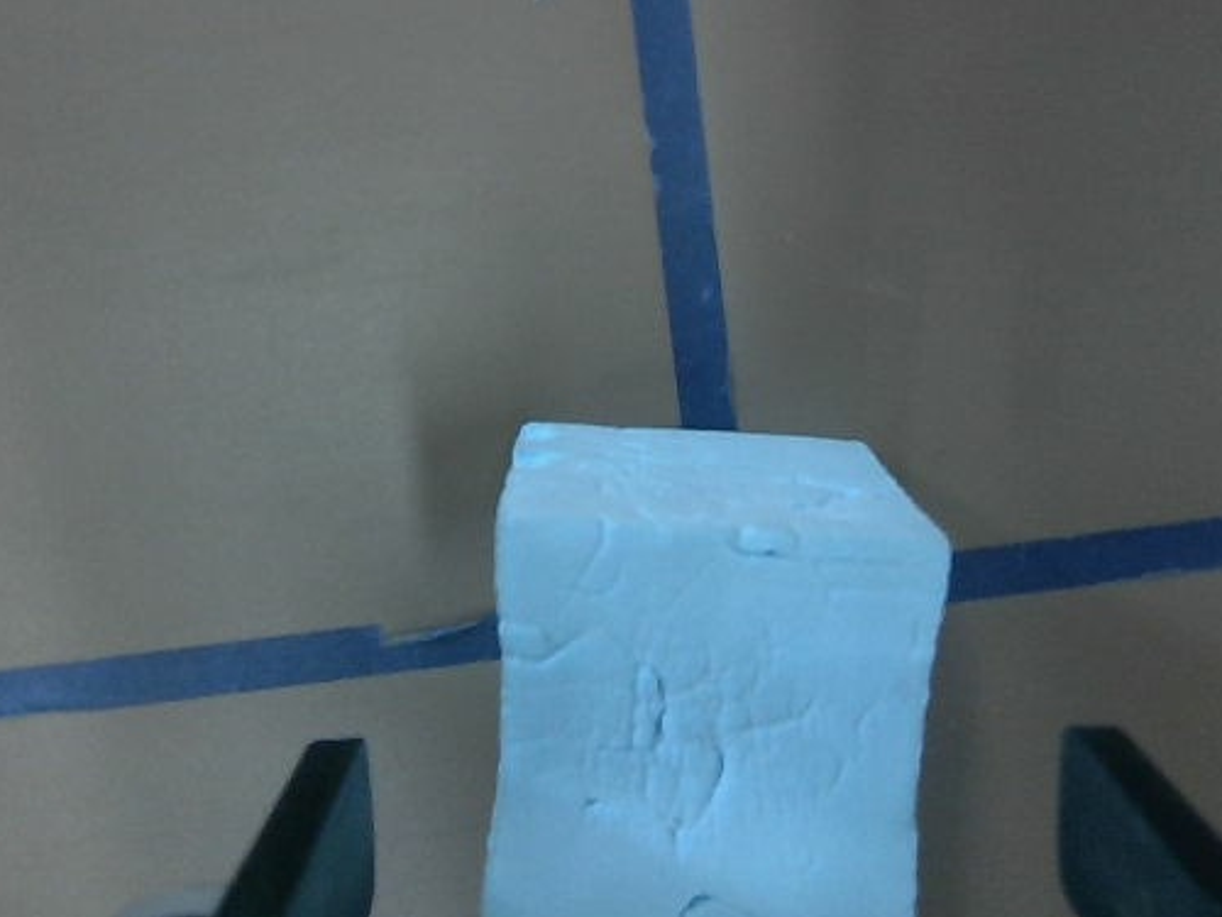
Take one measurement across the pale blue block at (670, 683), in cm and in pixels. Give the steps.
Actual size ~ 6.2 cm
Opposite edges: (504, 678), (927, 693)
Apparent size = sqrt((927 - 504)**2 + (693 - 678)**2) = 423 px
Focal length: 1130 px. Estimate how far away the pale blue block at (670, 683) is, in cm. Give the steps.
Depth = focal length * actual size / apparent size = 1130 * 6.2 / 423 = 16.6 cm
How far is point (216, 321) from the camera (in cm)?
21.1
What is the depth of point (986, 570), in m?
0.217
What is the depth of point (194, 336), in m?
0.212
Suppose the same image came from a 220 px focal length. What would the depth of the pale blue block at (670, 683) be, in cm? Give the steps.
Depth = focal length * actual size / apparent size = 220 * 6.2 / 423 = 3.2 cm
